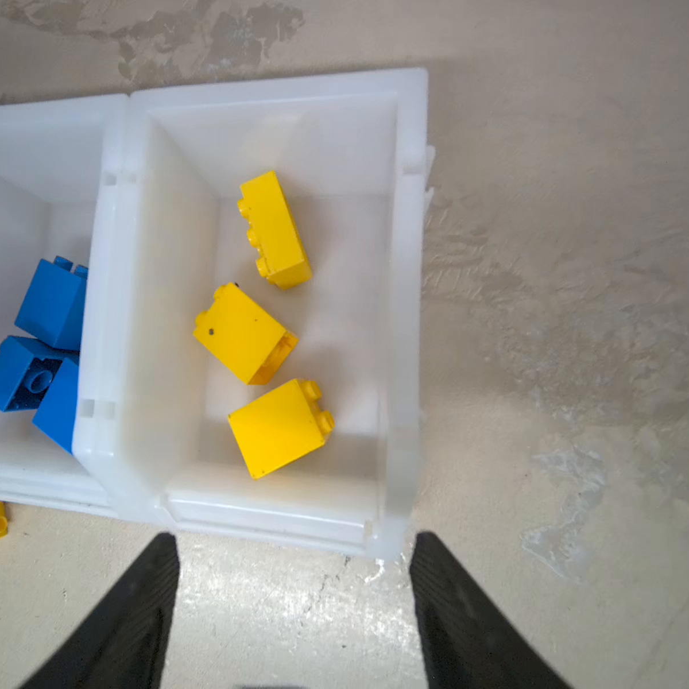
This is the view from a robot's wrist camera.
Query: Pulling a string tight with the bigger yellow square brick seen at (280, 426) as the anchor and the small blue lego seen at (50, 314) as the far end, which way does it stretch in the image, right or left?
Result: left
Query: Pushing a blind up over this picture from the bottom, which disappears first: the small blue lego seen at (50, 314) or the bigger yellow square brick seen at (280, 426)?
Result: the bigger yellow square brick
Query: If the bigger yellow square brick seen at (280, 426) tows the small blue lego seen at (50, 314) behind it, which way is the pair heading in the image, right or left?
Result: right
